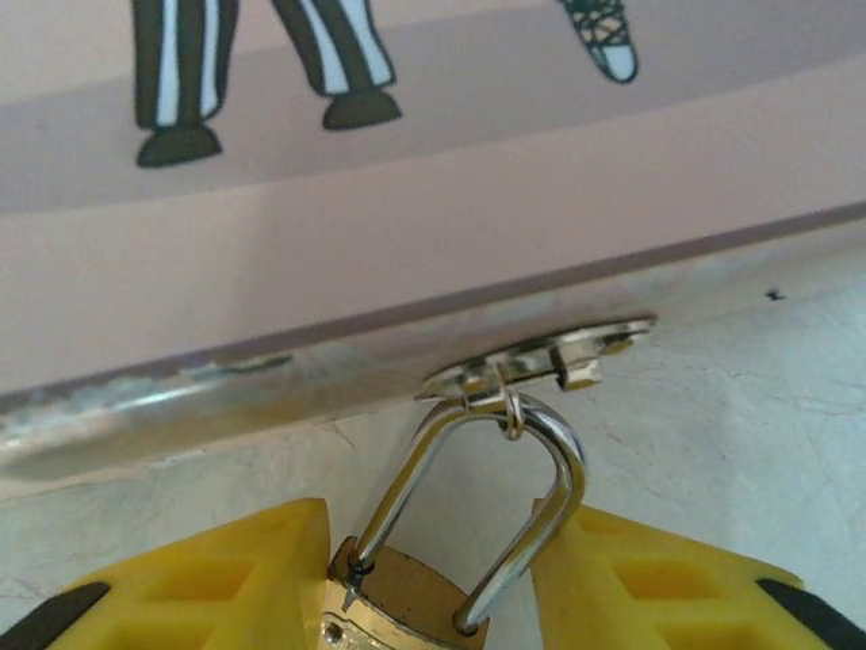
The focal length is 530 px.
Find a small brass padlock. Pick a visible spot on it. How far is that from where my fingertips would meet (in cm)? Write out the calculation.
Where the fingertips would meet: at (429, 528), depth ≈ 9.3 cm
Small brass padlock: at (393, 603), depth ≈ 8.7 cm
Ahead = object depth - fingertip depth = 8.7 - 9.3 = -0.6 cm
Right of the fingertips ≈ -0.6 cm
Down from the fingertips ≈ 1.1 cm
Distance = √(ahead² + right² + down²) = √((-0.6)² + (-0.6)² + 1.1²) = 1.4 cm
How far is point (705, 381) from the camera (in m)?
0.129
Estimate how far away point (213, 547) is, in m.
0.072
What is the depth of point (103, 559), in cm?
10.9
